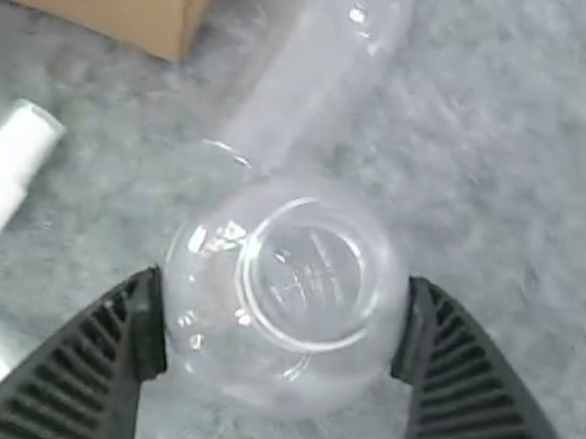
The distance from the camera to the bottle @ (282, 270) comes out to 12 centimeters.
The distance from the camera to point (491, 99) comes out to 27 centimeters.
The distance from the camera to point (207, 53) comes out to 26 centimeters.
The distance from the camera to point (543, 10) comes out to 28 centimeters.
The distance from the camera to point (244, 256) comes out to 12 centimeters.
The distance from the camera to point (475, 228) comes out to 26 centimeters.
